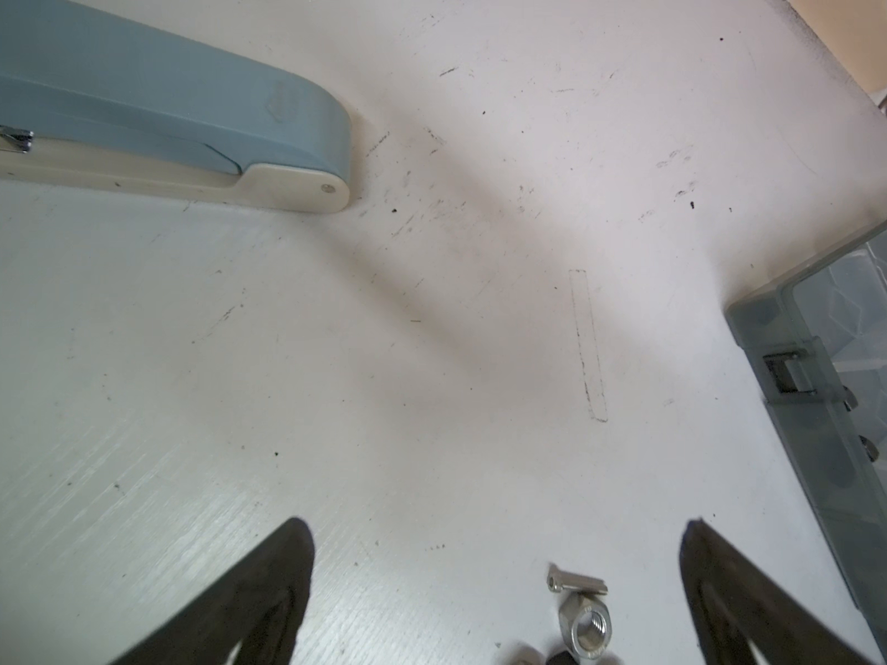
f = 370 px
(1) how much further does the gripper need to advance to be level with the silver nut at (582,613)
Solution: 1.8 inches
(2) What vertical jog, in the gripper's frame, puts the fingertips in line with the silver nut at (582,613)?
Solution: down by 4.6 inches
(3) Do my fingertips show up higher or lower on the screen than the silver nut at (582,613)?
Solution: higher
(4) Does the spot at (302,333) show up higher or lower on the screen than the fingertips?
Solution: higher
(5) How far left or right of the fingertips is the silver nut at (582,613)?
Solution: right by 1.7 inches
